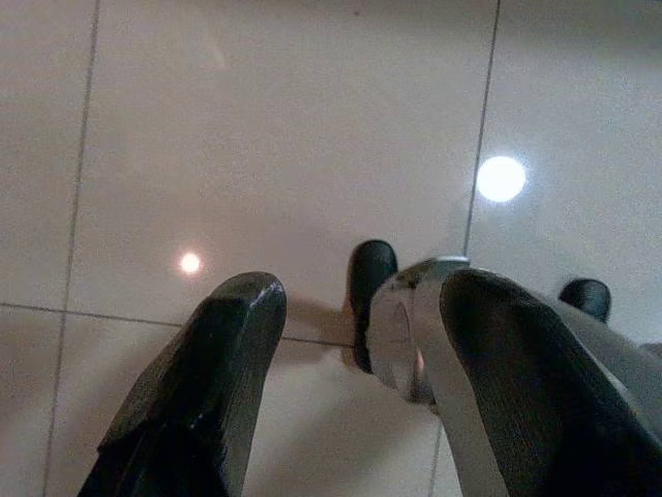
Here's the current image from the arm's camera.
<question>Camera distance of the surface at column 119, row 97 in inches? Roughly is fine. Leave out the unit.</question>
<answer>23</answer>
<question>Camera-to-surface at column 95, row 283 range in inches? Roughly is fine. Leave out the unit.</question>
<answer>24</answer>
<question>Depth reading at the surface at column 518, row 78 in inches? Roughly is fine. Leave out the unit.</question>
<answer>24</answer>
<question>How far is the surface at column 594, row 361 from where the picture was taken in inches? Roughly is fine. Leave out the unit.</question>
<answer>3</answer>
